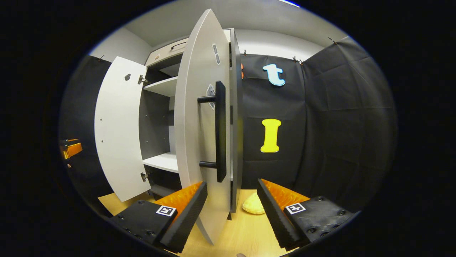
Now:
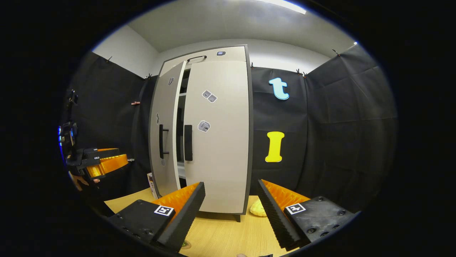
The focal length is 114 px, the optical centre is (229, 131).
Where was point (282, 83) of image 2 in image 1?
[277, 69]
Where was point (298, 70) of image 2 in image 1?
[294, 58]
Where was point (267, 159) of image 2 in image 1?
[263, 149]
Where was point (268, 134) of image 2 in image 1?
[263, 122]
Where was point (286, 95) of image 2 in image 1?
[282, 81]
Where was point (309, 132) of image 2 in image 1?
[307, 121]
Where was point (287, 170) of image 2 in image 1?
[285, 161]
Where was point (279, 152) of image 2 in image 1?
[275, 142]
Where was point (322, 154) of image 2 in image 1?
[323, 145]
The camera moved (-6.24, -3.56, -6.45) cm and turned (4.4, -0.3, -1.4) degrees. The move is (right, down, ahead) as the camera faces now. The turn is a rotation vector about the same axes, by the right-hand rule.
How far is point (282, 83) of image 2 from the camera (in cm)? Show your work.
Same point in image 1: (277, 69)
Lens distortion: too large to triangulate
Estimated depth: about 99.6 cm
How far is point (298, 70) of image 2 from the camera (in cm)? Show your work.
Same point in image 1: (294, 58)
Lens distortion: too large to triangulate
Estimated depth: about 100.8 cm
